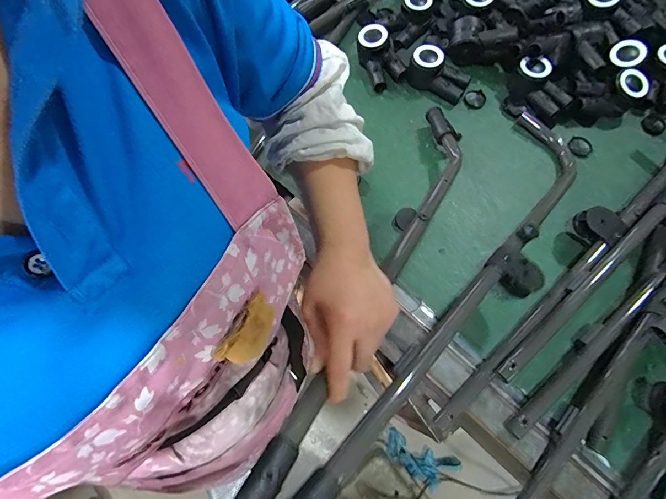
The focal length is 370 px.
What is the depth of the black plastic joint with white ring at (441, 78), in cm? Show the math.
Endpoints: (409, 60), (467, 86)
Actual size ≈ 10.6 cm
Size in pixels = √((467 - 409)² + (86 - 60)²) = 64 px
Distance = focal length × actual size / size in pixels = 370 × 10.6 / 64 = 61.3 cm
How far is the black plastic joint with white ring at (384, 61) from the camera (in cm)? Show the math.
Endpoints: (369, 23), (396, 81)
Actual size ≈ 10.9 cm
Size in pixels = √((396 - 369)² + (81 - 23)²) = 64 px
Distance = focal length × actual size / size in pixels = 370 × 10.9 / 64 = 63.0 cm
